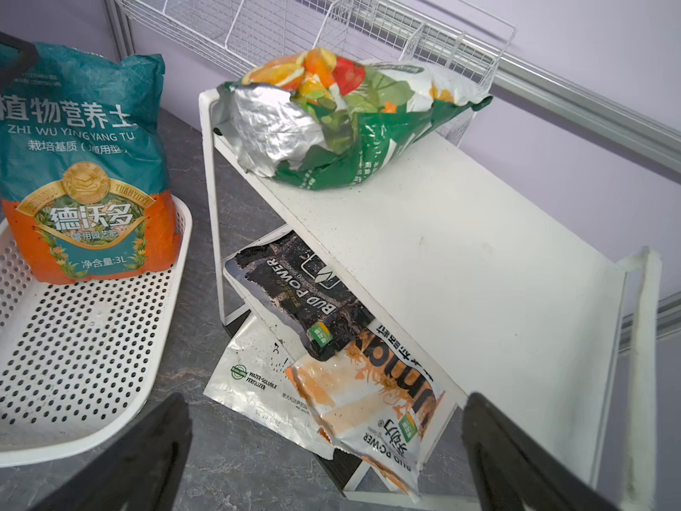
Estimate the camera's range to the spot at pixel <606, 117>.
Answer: 36.8 cm
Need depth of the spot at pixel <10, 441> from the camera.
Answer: 31.9 cm
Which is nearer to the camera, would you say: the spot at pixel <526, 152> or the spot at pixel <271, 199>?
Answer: the spot at pixel <271, 199>
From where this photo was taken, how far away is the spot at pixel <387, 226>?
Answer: 19.8 cm
